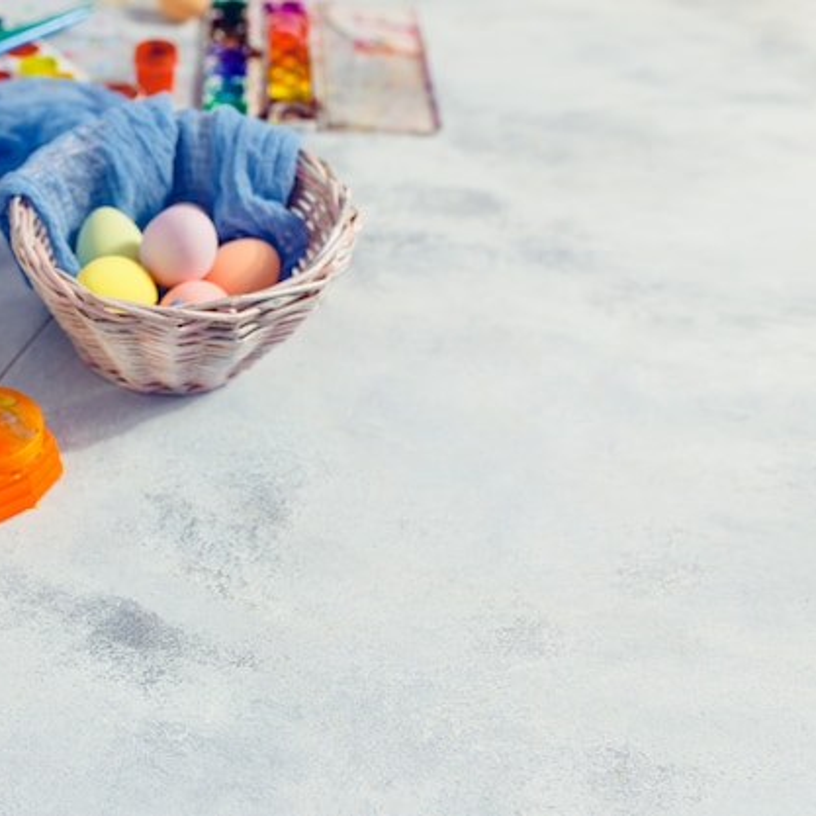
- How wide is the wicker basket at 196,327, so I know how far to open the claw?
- 163 mm
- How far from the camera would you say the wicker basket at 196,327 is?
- 899 mm
